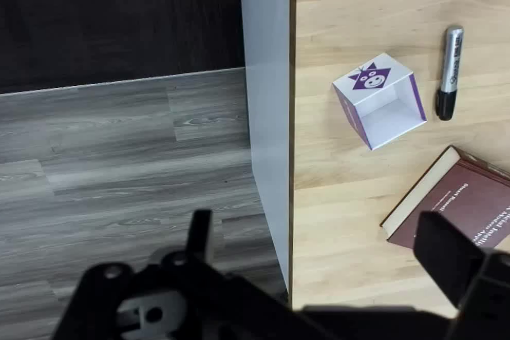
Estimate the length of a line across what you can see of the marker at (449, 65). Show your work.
Real span: about 14.0 cm
Opposite edges: (442, 120), (455, 25)
Span in pixels = sqrt((455 - 442)^2 + (120 - 25)^2) = 96 px
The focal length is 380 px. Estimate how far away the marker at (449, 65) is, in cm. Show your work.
Depth = focal length * real span / span in pixels = 380 * 14.0 / 96 = 55.4 cm
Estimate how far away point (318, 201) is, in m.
0.667
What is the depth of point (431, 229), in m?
0.148
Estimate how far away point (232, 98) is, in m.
1.484
